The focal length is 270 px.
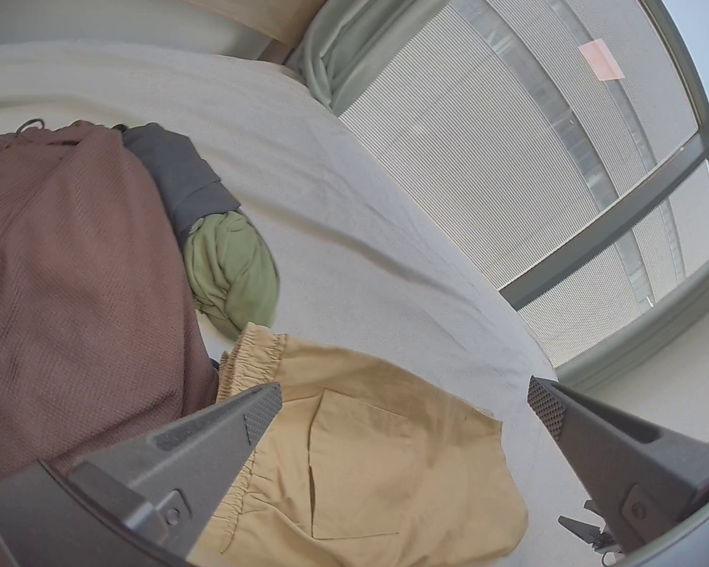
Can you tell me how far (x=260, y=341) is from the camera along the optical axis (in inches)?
7.56

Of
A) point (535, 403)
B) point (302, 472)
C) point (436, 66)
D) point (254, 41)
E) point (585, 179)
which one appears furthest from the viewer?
point (585, 179)

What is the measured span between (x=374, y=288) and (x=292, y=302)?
17.1 cm

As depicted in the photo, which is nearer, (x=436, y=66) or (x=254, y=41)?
(x=254, y=41)

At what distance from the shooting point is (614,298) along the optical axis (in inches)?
43.72

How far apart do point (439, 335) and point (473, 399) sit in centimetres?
14.3

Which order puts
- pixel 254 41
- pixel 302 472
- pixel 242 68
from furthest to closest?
pixel 254 41 → pixel 242 68 → pixel 302 472

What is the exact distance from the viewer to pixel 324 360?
0.709ft

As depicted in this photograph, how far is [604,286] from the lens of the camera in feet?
3.59

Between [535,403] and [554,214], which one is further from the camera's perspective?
[554,214]

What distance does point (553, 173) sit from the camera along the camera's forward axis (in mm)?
949

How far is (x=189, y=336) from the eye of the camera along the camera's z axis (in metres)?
0.21

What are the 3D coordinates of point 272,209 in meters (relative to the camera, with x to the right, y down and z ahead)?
(-0.123, -0.106, 0.378)

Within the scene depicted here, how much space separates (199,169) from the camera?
0.25 m

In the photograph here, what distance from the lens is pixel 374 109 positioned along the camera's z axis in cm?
98.6

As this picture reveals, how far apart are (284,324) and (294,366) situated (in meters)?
0.10

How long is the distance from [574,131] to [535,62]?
36.7cm

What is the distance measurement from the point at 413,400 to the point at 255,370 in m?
0.18

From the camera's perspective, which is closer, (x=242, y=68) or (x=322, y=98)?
(x=242, y=68)

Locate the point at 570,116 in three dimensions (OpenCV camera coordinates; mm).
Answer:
(940, -735, 782)

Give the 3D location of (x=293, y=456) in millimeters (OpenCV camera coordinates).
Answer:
(-48, 127, 180)

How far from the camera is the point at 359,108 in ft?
3.26

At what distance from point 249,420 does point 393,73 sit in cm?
122.5
